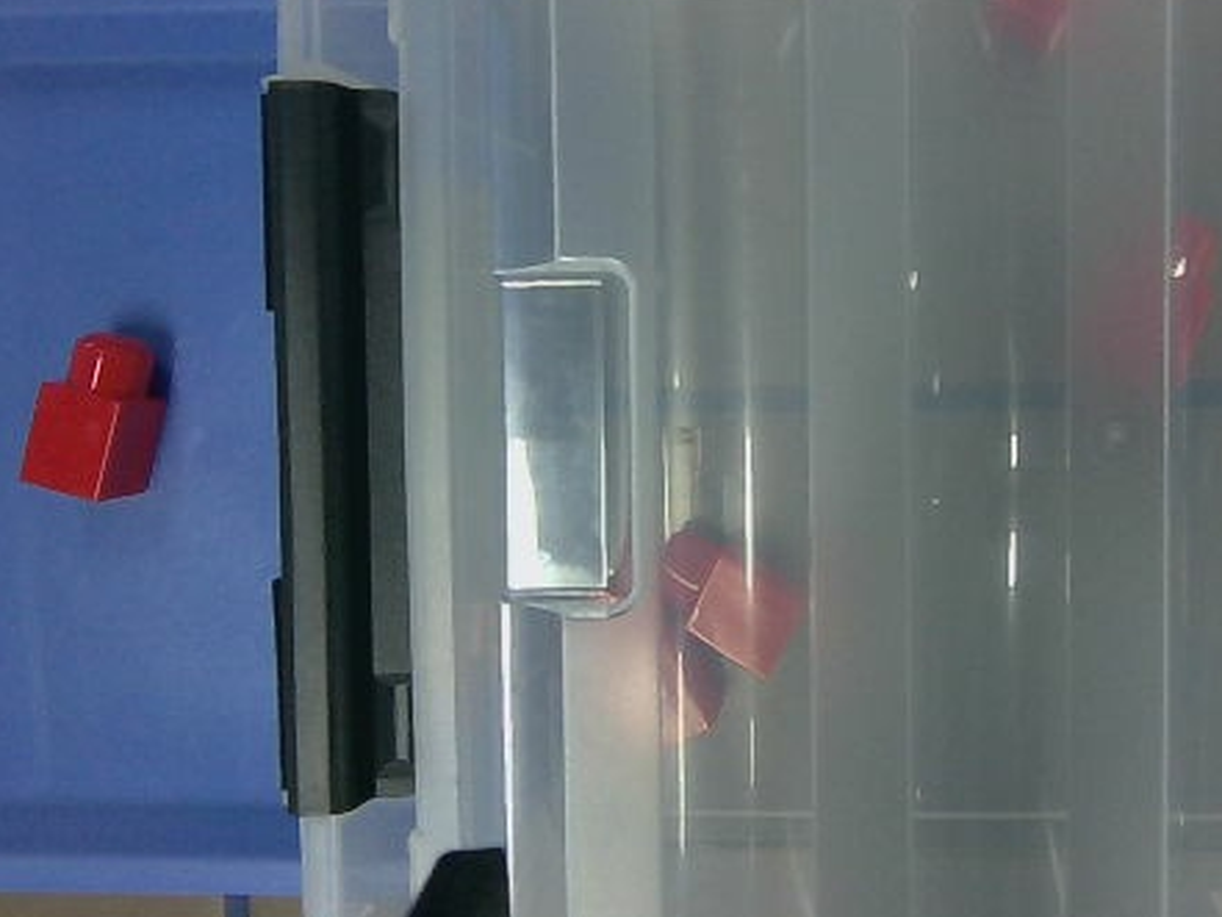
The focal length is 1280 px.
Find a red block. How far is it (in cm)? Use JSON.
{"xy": [95, 430], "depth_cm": 45.2}
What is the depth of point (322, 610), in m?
0.299
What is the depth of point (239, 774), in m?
0.482
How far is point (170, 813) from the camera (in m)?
0.483
